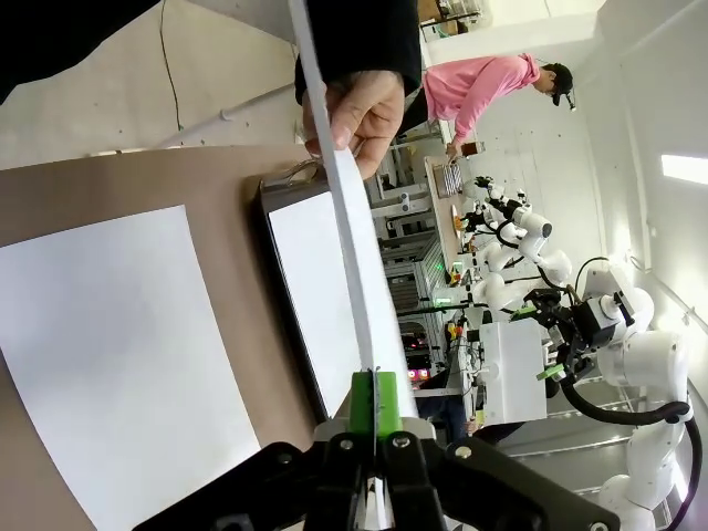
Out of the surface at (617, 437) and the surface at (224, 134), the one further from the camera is the surface at (617, 437).
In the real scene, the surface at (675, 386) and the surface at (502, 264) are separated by 1.75 metres, point to point.
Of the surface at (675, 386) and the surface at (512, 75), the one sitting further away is the surface at (512, 75).
